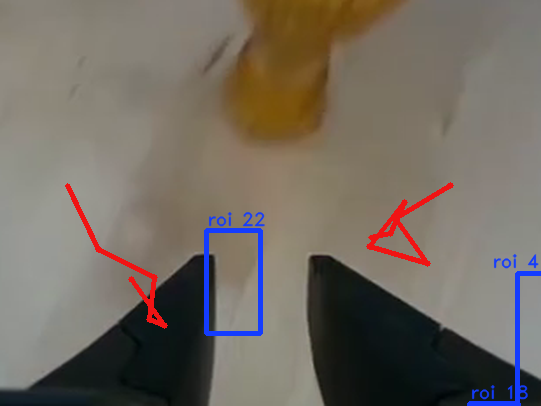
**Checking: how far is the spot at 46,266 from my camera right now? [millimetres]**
157 millimeters.

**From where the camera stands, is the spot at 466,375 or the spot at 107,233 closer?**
The spot at 466,375.

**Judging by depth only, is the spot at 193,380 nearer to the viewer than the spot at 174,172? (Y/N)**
Y.

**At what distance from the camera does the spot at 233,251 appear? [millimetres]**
173 millimeters.

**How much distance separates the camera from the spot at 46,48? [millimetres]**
193 millimeters.

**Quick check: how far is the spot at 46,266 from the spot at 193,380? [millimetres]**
100 millimeters.

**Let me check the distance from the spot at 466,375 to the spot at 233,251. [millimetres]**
112 millimeters.

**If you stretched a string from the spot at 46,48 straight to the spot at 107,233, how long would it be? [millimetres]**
77 millimeters.

